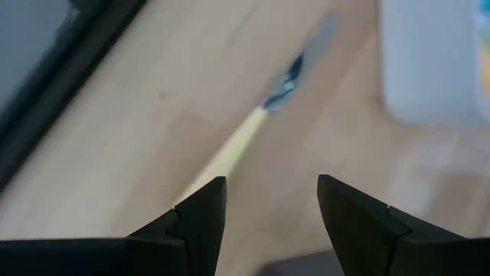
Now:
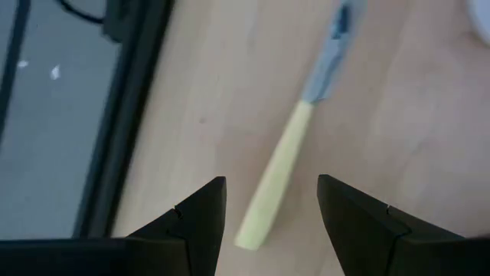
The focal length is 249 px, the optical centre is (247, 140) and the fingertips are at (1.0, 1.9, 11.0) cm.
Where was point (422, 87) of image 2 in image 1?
[344, 132]
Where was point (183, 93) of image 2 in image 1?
[148, 65]
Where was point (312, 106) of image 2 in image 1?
[267, 114]
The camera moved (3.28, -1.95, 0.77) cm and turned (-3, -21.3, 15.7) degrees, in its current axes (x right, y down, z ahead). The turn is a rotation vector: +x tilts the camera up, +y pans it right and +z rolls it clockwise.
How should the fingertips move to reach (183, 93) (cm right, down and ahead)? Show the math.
Match in image 1: (148, 65)
Lens distortion: small
Without the rotation = (148, 65) rotated by (3, 21.3, -15.7) degrees = (227, 73)
Shift in x = 227 - 183 = 44 px
Pixels from centre = 227 - 247 = -20 px
Depth = (focal length * move right - pixels from centre * move ahead) / shift = (249 * 3.28 - (-20) * 0.77) / 44 = (816.72 - (-15.4)) / 44 = 832.12 / 44 = 18.9 cm
Right of the camera = (x - centre x) * depth / focal length = (183 - 247) * 18.9 / 249 = -4.9 cm
Down from the camera = (y - centre y) * depth / focal length = (93 - 140) * 18.9 / 249 = -3.6 cm
From the fingertips = (right, down, depth) - fingertips = (-4.9, -3.6, 18.9) - (1.0, 1.9, 11.0) = (-5.9, -5.5, 7.9) cm
Between the fingers? no
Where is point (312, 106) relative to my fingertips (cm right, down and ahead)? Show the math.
Match in image 1: (267, 114)
Lens distortion: small
Without the rotation = (267, 114) rotated by (3, 21.3, -15.7) degrees = (356, 79)
Shift in x = 356 - 312 = 44 px
Pixels from centre = 356 - 247 = 109 px
Depth = (focal length * move right - pixels from centre * move ahead) / shift = (249 * 3.28 - 109 * 0.77) / 44 = (816.72 - 83.93) / 44 = 732.79 / 44 = 16.7 cm
Right of the camera = (x - centre x) * depth / focal length = (312 - 247) * 16.7 / 249 = 4.4 cm
Down from the camera = (y - centre y) * depth / focal length = (106 - 140) * 16.7 / 249 = -2.3 cm
From the fingertips = (right, down, depth) - fingertips = (4.4, -2.3, 16.7) - (1.0, 1.9, 11.0) = (3.4, -4.2, 5.7) cm
Between the fingers? no
